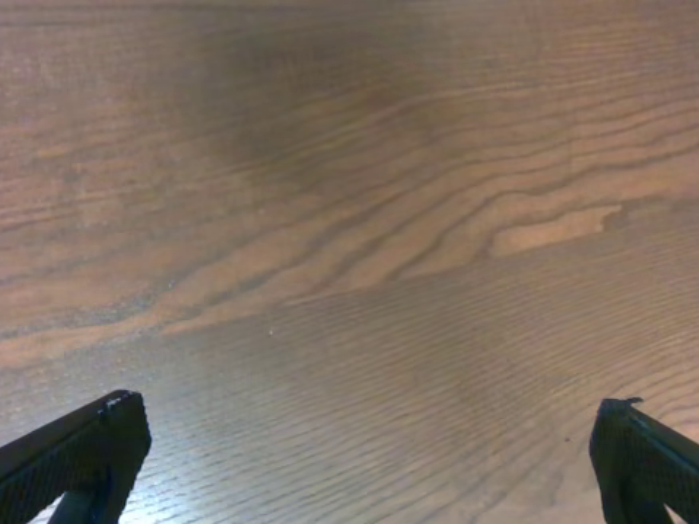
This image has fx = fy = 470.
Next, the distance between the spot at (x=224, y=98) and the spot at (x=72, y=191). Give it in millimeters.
~107 mm
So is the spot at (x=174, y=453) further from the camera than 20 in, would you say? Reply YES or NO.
NO
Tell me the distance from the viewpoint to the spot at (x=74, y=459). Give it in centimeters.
~7.6 cm
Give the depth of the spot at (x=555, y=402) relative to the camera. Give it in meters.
~0.335 m
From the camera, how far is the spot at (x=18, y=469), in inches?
~2.5 in
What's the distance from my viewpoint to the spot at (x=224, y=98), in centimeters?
~30.3 cm
